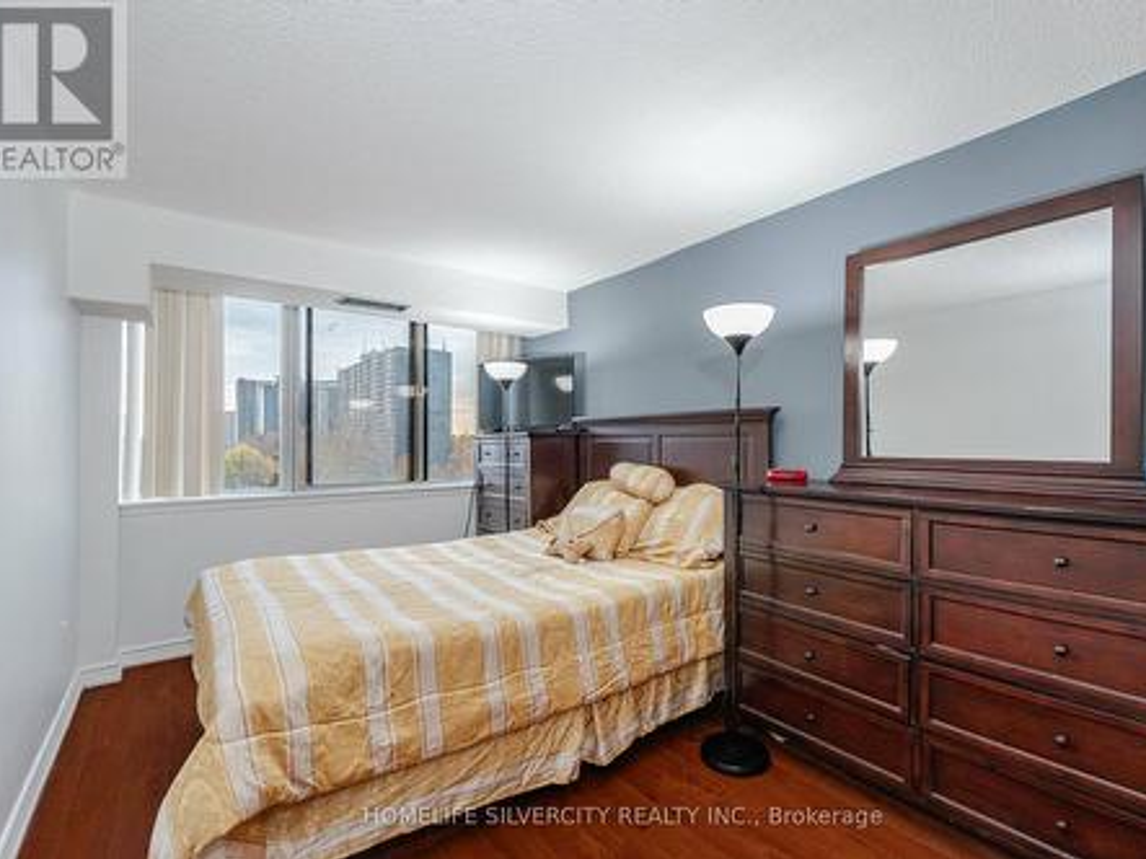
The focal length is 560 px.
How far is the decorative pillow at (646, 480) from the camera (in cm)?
334.4
